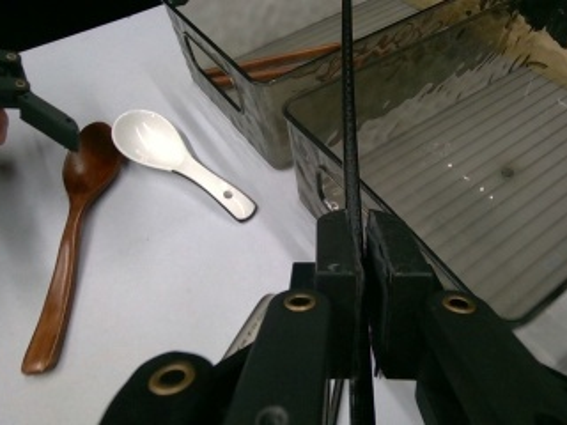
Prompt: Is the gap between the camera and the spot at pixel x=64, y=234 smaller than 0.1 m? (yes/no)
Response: no

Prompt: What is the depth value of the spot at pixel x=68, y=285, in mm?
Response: 244 mm

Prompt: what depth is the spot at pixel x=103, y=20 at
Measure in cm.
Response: 49 cm

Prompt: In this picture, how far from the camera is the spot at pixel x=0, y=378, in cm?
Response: 22 cm

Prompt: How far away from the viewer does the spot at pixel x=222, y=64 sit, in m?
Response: 0.25 m

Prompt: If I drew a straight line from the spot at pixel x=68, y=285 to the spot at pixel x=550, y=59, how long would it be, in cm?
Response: 40 cm

